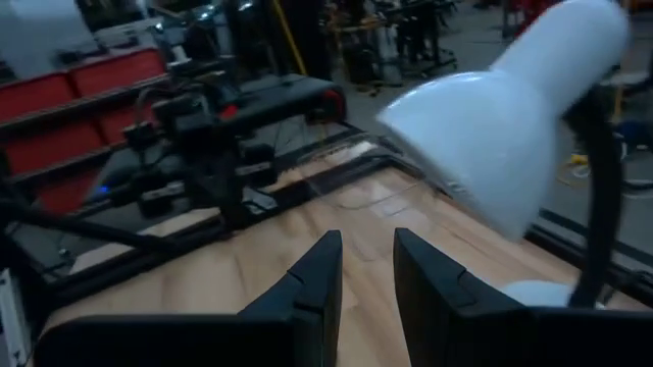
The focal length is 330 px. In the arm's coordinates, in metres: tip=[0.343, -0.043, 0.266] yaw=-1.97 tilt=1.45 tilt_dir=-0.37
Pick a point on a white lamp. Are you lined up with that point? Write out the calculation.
White lamp: at (472, 122)
Spot straight below the gripper: below the image
Gap right in the image: about 0.076 m
Gap up in the image: about 0.106 m
Image right, in the arm's axes = (cos(yaw), sin(yaw)) = (cos(-1.97), sin(-1.97)) = (-0.389, -0.921)
Image up, in the arm's axes = (-sin(yaw), cos(yaw)) = (0.921, -0.389)
Move = gap right * image right + gap up * image up = 0.076 * (-0.389, -0.921) + 0.106 * (0.921, -0.389) = (0.068, -0.111) m
Target = tip + move = (0.343, -0.043) + (0.068, -0.111) = (0.411, -0.154) m
Length of the move = sqrt(0.068^2 + (-0.111)^2) = 0.130 m
Lined up (within 0.02 m)? 0.130 >= 0.02, so no
